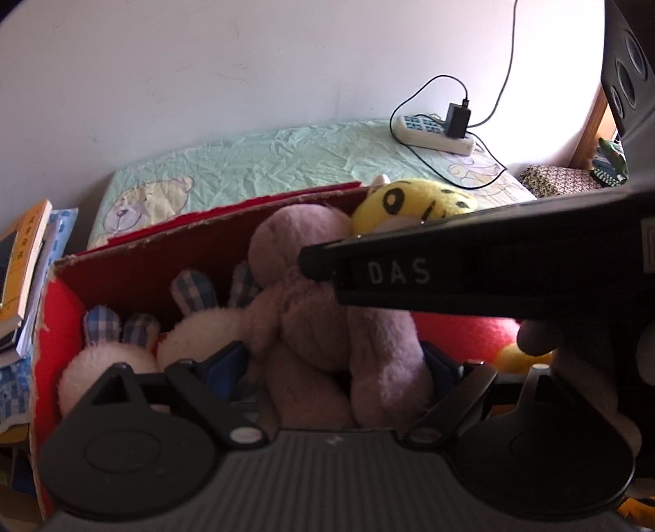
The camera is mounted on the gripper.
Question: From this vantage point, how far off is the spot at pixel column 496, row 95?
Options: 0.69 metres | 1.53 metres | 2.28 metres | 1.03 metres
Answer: 0.69 metres

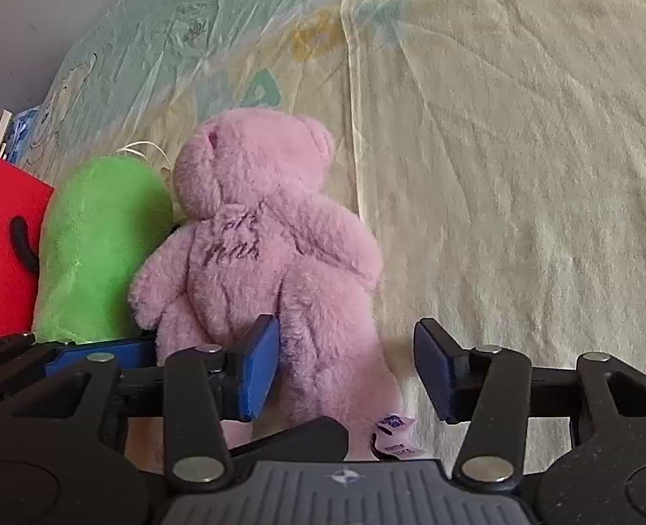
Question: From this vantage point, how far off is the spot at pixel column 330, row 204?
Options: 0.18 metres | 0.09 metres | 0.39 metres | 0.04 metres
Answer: 0.18 metres

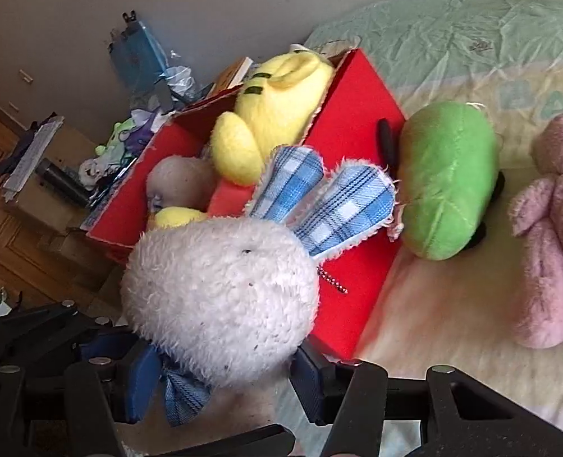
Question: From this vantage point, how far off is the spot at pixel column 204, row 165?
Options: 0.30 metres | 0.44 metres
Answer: 0.44 metres

